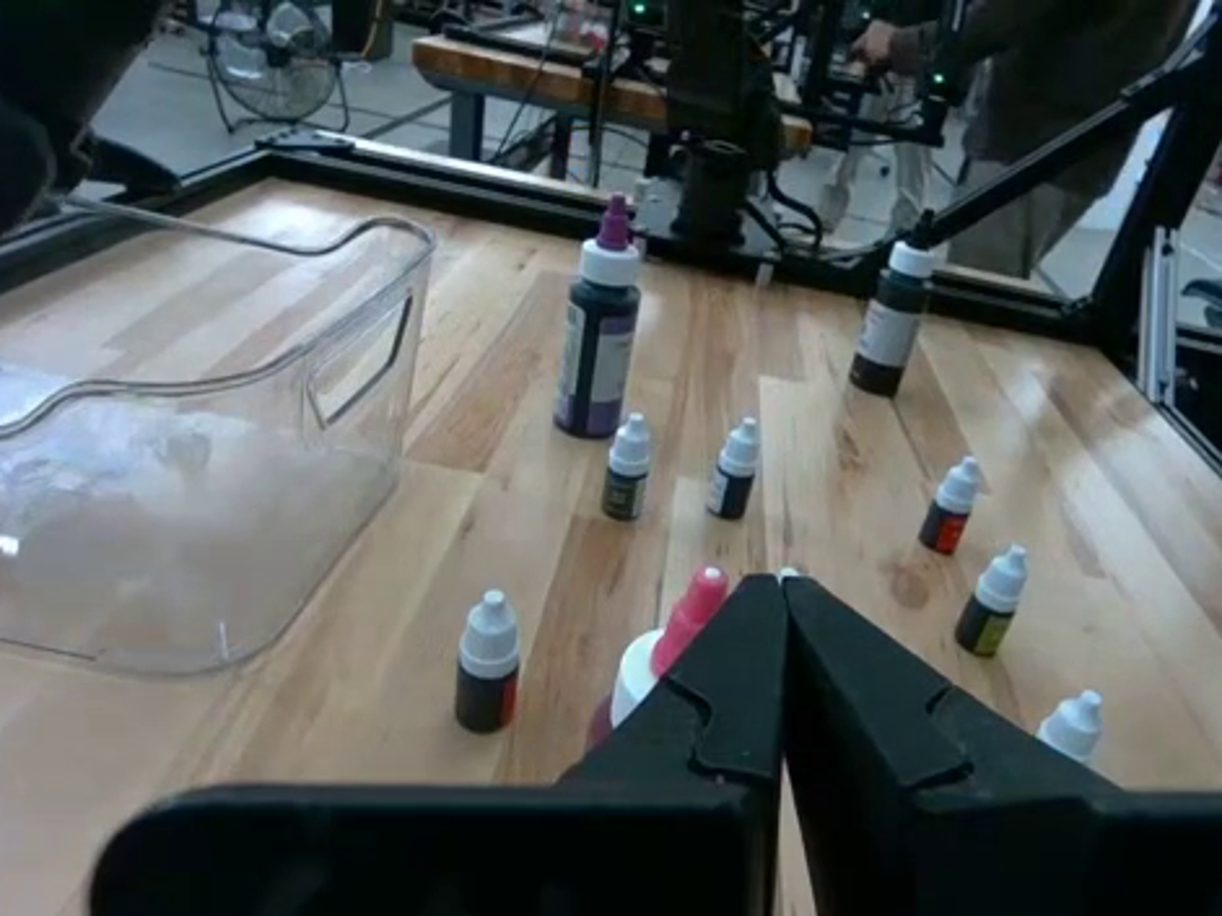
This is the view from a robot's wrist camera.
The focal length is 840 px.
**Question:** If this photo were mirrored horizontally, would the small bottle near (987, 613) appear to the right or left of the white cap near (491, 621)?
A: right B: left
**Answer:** B

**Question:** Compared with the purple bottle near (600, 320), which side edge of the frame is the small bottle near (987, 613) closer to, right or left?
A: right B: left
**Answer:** A

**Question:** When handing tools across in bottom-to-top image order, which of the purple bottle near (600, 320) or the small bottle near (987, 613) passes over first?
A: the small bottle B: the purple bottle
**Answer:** A

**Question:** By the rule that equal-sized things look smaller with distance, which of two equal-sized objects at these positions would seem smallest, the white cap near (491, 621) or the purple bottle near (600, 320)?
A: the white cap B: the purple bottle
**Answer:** B

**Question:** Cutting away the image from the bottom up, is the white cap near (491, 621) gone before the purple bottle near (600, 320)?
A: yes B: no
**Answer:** A

